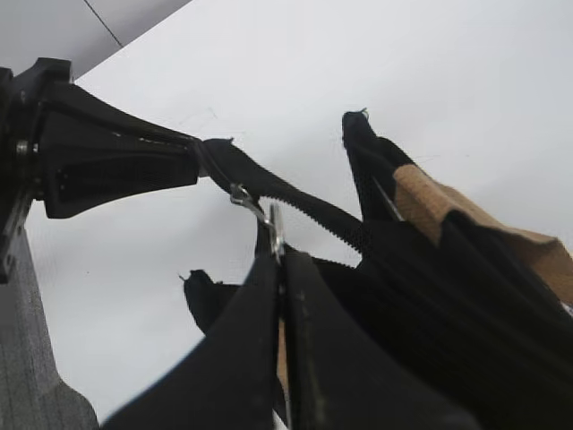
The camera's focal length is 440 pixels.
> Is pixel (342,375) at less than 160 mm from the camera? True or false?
true
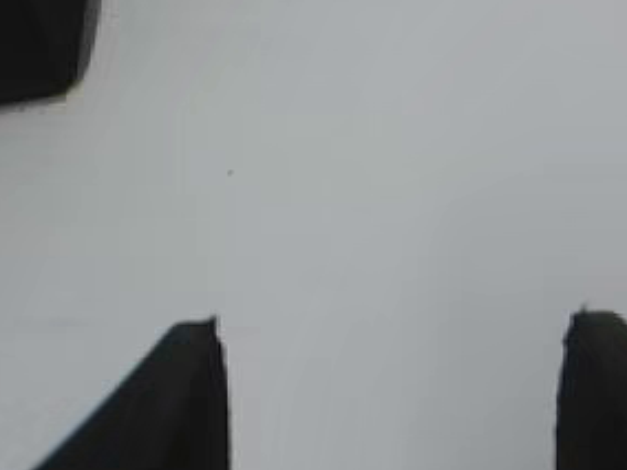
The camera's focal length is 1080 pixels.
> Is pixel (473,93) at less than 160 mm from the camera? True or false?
false
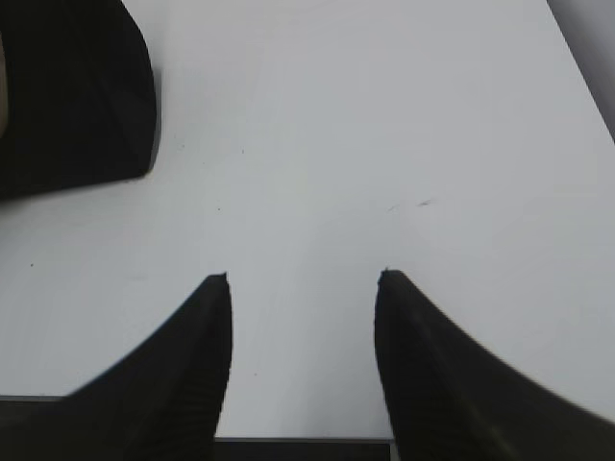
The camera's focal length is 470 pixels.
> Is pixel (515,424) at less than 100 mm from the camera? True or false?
true
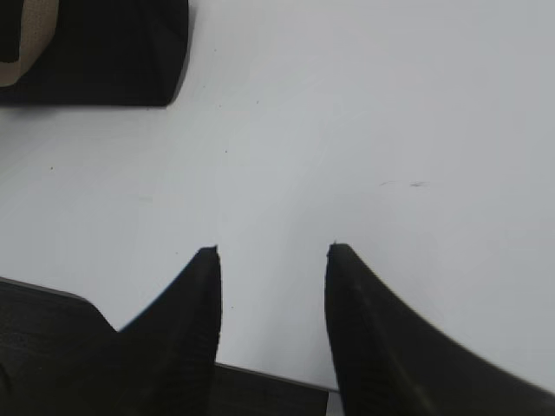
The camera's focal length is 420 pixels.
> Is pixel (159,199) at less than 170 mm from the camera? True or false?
false
